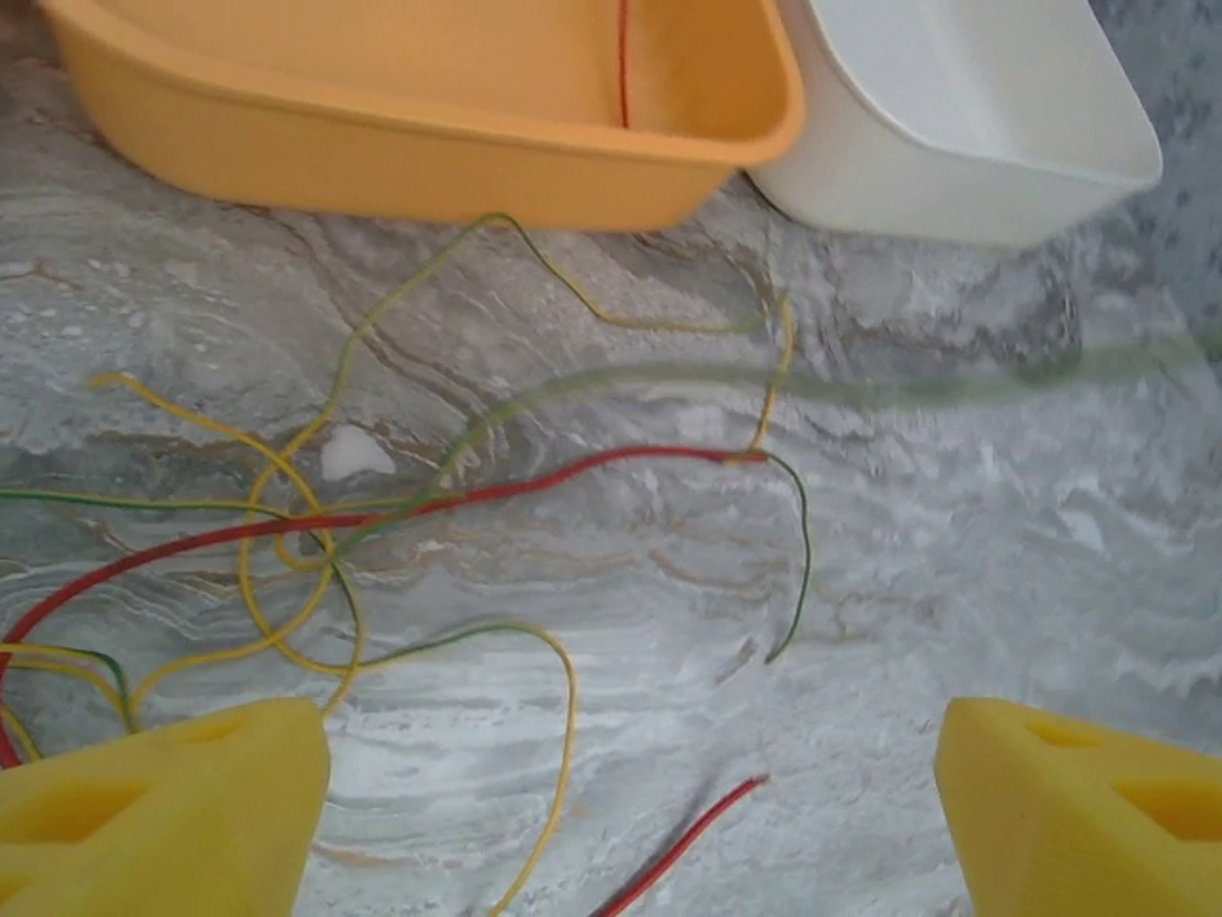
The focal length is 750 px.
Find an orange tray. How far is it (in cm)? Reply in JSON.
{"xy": [422, 109], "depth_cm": 19.8}
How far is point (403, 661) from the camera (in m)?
0.217
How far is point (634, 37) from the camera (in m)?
0.343
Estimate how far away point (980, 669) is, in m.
0.319
